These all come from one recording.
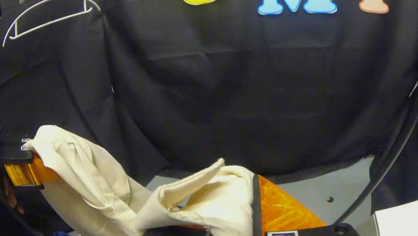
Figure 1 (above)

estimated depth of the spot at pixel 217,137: 107.0 centimetres
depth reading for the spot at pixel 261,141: 100.2 centimetres
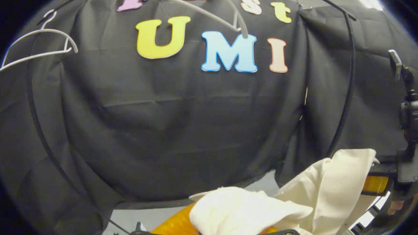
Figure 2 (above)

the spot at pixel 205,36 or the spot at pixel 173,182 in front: the spot at pixel 205,36
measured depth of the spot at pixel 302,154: 104.6 centimetres
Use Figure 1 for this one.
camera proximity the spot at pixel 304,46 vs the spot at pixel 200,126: the spot at pixel 304,46
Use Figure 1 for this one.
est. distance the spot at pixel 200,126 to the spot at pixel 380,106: 99.3 centimetres
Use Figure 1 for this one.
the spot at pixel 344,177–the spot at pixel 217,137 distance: 87.4 centimetres
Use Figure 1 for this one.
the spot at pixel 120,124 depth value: 115.4 centimetres
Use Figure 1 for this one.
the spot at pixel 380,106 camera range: 68.1 centimetres
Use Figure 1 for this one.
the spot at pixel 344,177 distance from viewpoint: 95.8 centimetres
